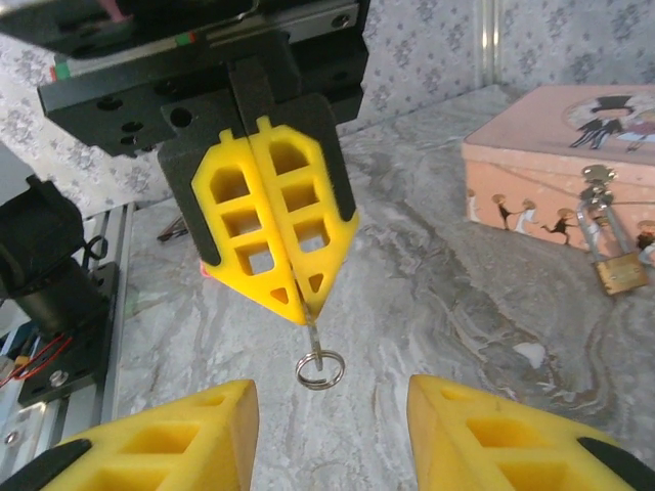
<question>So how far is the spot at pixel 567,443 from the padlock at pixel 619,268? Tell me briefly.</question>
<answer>Roughly 29.0 centimeters.</answer>
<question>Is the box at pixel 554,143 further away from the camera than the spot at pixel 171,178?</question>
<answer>Yes</answer>
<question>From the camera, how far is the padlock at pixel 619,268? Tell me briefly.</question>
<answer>Depth: 29.1 centimeters.</answer>
